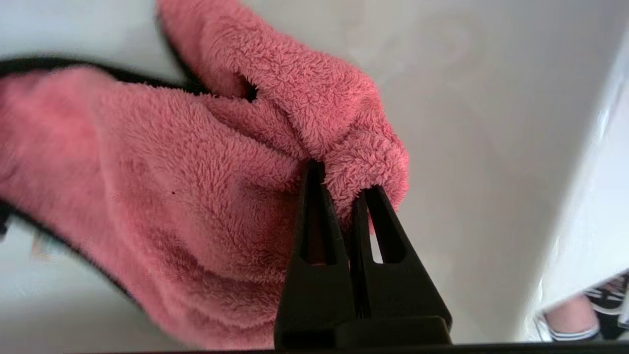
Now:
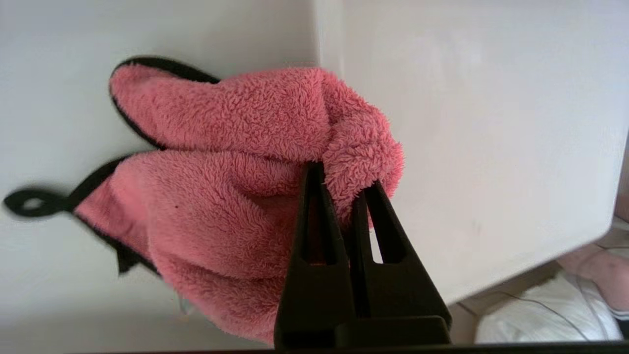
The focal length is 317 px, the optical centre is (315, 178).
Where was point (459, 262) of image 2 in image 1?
[538, 287]
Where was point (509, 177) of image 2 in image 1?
[597, 211]
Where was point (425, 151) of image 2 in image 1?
[555, 175]
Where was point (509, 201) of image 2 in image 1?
[588, 234]
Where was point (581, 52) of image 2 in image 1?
out of view
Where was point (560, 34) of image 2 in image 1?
out of view
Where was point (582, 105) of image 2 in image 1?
out of view
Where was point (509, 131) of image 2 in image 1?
[613, 167]
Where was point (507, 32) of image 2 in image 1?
out of view
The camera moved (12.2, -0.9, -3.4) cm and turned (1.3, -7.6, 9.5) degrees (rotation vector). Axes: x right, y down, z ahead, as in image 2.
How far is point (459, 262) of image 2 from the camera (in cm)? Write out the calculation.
Match in image 1: (538, 287)
Lens distortion: small
Without the rotation = (538, 287) rotated by (-1.3, 7.6, -9.5) degrees = (628, 261)
Shift in x = 628 − 459 = 169 px
Pixels from centre = 628 − 315 = 313 px
Depth = (focal length × move right − pixels from centre × move ahead) / shift = (317 × 12.2 − 313 × (-3.4)) / 169 = (3867.4 − (-1064.2)) / 169 = 4931.6 / 169 = 29.2 cm
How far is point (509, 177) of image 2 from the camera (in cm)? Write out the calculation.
Match in image 1: (597, 211)
Lens distortion: small
Without the rotation = (597, 211) rotated by (-1.3, 7.6, -9.5) degrees = (686, 166)
Shift in x = 686 − 509 = 177 px
Pixels from centre = 686 − 315 = 371 px
Depth = (focal length × move right − pixels from centre × move ahead) / shift = (317 × 12.2 − 371 × (-3.4)) / 177 = (3867.4 − (-1261.4)) / 177 = 5128.8 / 177 = 29.0 cm
